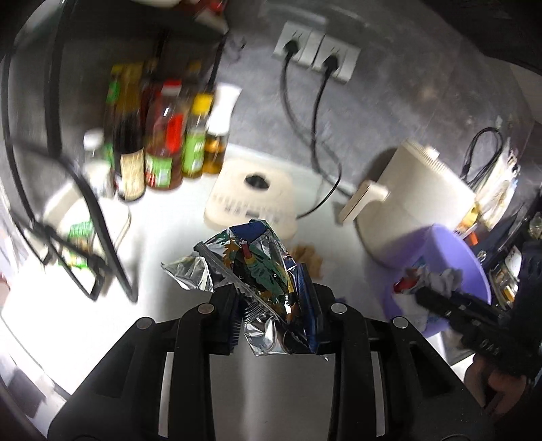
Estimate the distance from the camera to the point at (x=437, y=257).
about 9.0 inches
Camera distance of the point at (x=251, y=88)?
about 16.1 inches
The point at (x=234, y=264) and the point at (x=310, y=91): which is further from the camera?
the point at (x=310, y=91)
